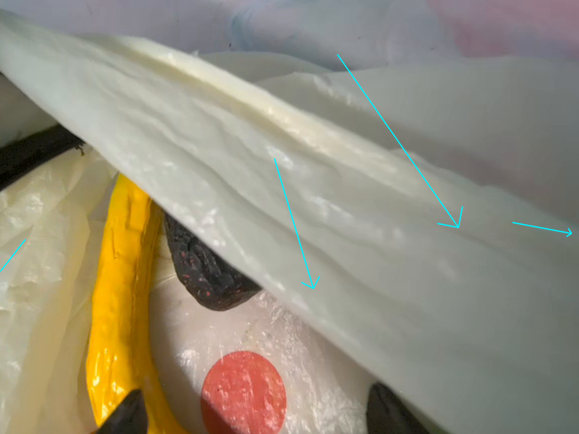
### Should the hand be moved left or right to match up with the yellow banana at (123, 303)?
left

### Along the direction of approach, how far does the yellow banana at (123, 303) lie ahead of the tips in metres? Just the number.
0.067

